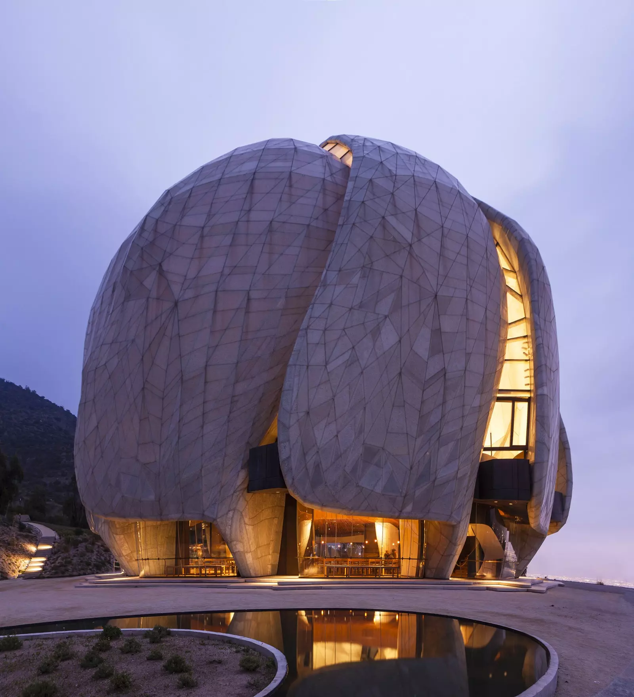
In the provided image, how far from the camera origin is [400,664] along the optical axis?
31.9 feet

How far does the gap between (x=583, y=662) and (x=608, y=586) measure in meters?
21.2

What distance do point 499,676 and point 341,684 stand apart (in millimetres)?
2547

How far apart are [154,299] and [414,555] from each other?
17.6 meters

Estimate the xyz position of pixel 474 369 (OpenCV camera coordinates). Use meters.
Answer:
(7.31, 0.97, 27.69)

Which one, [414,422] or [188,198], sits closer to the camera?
[414,422]

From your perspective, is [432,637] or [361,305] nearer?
[432,637]

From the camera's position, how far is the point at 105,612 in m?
15.9

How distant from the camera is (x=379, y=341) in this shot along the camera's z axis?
1033 inches

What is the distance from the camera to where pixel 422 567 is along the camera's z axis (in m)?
28.4

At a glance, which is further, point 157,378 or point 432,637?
point 157,378

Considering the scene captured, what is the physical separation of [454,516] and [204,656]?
61.3 ft

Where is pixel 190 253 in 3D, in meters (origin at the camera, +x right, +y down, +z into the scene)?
(-6.23, -4.67, 29.16)

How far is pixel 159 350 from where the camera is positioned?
2833 centimetres

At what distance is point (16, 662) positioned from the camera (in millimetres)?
9617

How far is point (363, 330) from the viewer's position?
26.3m

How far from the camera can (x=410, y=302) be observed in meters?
26.9

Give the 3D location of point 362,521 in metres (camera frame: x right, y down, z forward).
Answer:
(2.21, 8.46, 29.02)

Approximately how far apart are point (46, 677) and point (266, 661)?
130 inches

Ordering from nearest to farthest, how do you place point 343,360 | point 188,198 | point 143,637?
point 143,637 → point 343,360 → point 188,198

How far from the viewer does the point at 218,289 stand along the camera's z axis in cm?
2816

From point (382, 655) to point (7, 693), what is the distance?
19.1 feet

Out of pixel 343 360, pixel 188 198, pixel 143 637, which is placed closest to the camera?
pixel 143 637
